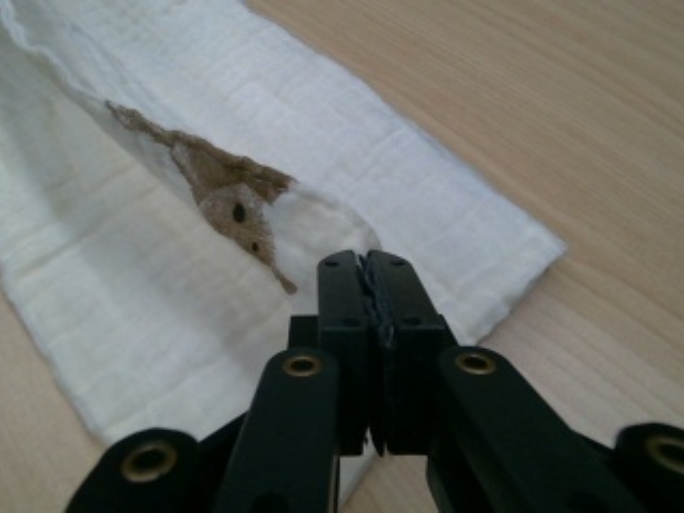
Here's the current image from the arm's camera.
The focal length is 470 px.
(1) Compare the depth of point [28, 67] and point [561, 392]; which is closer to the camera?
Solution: In this photo, of point [28, 67] and point [561, 392], the one closer to the camera is point [561, 392].
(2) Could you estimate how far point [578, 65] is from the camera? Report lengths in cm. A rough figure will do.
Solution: From the viewpoint of this photo, point [578, 65] is 23 cm away.
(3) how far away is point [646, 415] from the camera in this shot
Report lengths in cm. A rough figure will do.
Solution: The z-distance from the camera to point [646, 415] is 14 cm.
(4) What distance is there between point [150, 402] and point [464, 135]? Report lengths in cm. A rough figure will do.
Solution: The Euclidean distance from point [150, 402] to point [464, 135] measures 16 cm.
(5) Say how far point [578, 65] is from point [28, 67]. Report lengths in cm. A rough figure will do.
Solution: Between point [578, 65] and point [28, 67], the distance is 26 cm.
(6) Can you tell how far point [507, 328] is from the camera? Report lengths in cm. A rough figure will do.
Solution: The picture puts point [507, 328] at a depth of 16 cm.
